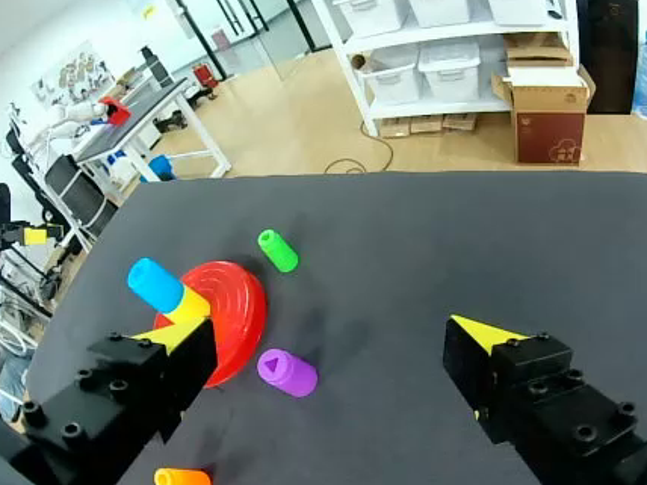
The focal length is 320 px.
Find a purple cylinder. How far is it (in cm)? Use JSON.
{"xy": [283, 370], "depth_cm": 23.8}
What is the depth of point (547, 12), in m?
1.034
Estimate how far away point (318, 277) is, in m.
0.359
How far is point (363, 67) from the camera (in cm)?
160.7
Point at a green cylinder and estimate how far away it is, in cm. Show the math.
Pixel: (272, 244)
Opposite edges: (260, 233), (294, 268)
Size in the image = √((294 - 260)² + (268 - 233)²) = 49 px
Real size ≈ 5.7 cm
Depth = focal length × real size / size in the image = 320 × 5.7 / 49 = 37.2 cm
